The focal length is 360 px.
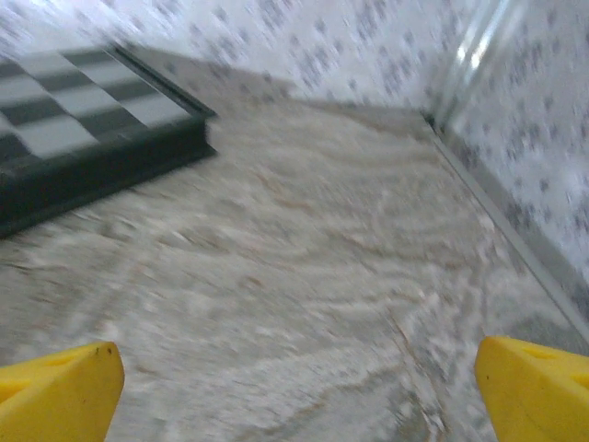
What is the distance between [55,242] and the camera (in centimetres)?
24.1

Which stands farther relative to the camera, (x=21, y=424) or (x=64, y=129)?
(x=64, y=129)

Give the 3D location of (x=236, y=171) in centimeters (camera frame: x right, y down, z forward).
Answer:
(-5.4, -4.6, 32.9)

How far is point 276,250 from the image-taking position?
0.884 ft

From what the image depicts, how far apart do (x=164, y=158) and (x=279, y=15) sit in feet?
0.763

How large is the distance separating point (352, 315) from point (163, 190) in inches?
7.12

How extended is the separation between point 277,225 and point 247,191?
1.85 inches

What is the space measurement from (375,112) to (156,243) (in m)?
0.339

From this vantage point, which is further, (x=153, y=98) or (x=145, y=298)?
(x=153, y=98)

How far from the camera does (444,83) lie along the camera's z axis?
49.9 cm

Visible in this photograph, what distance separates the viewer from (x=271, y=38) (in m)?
0.425

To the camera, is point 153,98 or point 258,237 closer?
point 258,237

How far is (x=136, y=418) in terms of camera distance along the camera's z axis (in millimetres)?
176

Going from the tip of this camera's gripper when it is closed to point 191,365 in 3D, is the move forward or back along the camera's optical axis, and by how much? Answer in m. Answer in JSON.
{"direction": "forward", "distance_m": 0.105}

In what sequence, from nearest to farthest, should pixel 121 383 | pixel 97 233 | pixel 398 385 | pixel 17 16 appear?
pixel 121 383
pixel 398 385
pixel 97 233
pixel 17 16

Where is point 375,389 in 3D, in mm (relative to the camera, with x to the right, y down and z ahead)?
(46, 96, 205)

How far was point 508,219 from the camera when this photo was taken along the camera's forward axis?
1.395 ft

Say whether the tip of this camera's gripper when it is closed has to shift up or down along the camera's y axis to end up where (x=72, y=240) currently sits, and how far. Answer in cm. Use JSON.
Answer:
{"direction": "up", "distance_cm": 2.2}

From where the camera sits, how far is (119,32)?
39.4 cm

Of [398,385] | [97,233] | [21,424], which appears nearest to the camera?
[21,424]

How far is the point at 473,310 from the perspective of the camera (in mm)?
258

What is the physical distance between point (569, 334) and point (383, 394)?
6.20 inches

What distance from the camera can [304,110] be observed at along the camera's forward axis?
1.435 feet

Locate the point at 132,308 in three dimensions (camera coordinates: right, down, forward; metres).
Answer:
(-0.099, 0.053, 0.217)

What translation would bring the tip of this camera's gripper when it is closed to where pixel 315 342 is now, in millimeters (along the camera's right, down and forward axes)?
(11, 39, 127)

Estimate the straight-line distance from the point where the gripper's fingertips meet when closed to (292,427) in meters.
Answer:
0.115

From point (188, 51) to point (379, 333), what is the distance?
0.377m
